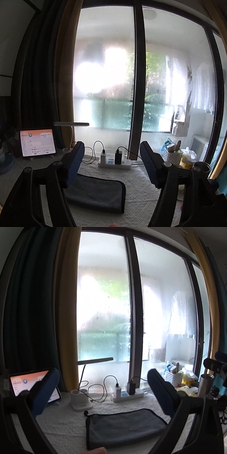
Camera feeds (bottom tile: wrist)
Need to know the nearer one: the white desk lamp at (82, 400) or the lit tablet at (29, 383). The lit tablet.
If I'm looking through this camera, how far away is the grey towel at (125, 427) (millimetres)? ~337 millimetres.
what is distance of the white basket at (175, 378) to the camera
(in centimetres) ~61.4 centimetres.
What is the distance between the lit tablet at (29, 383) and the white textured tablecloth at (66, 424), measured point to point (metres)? ~0.246 metres.
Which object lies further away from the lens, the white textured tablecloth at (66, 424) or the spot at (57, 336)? The spot at (57, 336).
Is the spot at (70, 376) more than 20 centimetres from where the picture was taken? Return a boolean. True
